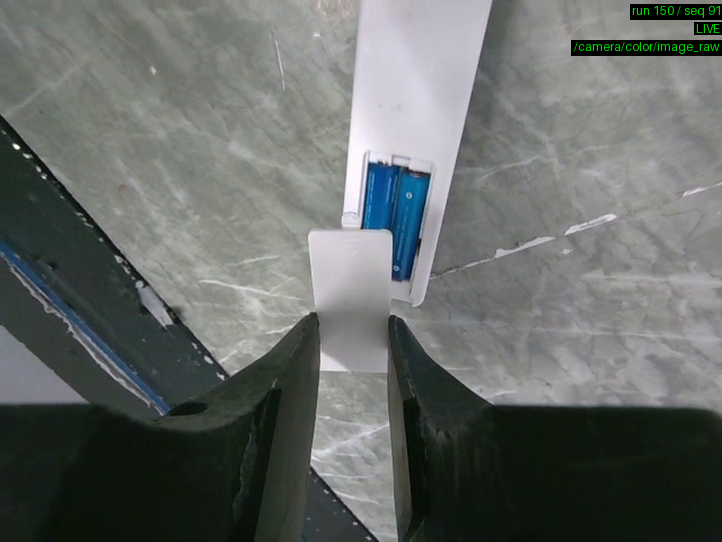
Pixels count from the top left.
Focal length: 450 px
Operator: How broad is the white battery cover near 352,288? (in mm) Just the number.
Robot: 24
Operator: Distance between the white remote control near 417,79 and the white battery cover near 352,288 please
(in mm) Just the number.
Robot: 65
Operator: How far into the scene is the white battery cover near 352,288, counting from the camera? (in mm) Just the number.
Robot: 139
